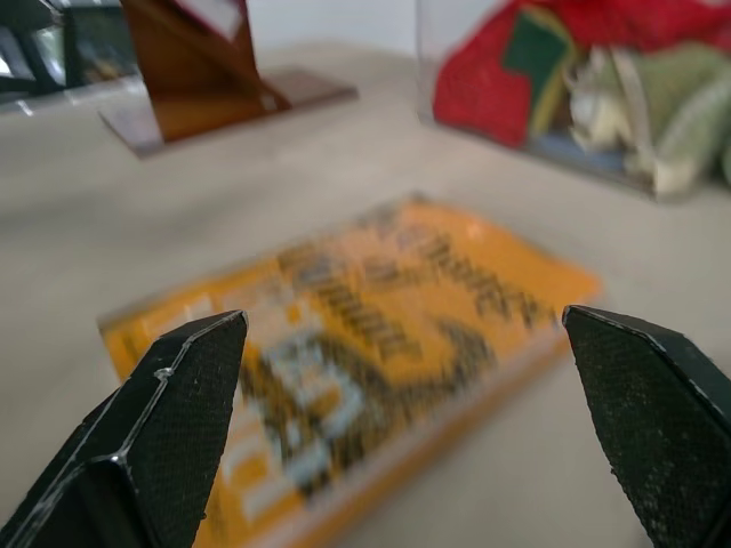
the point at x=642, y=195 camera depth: 366 mm.
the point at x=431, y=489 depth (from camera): 184 mm.
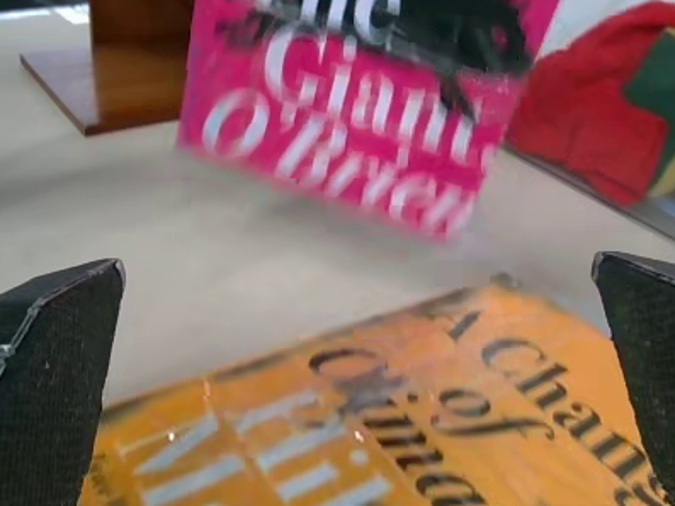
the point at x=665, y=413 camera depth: 87 mm.
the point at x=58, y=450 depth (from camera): 77 mm.
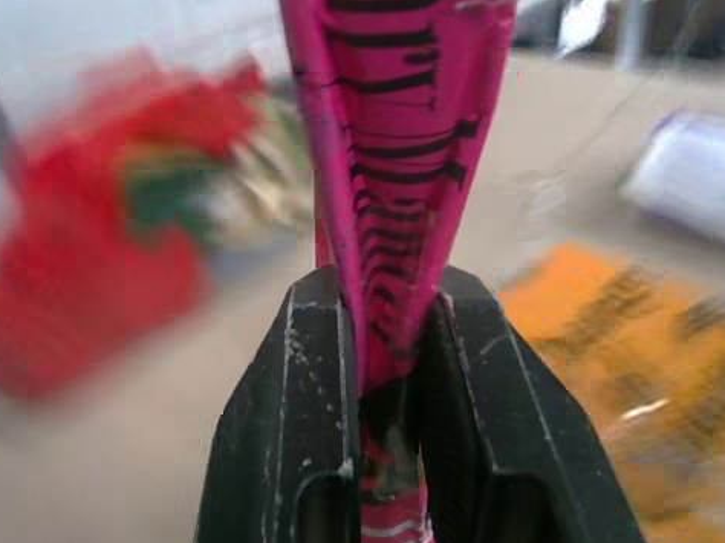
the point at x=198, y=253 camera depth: 390 mm.
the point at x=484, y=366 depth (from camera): 67 mm.
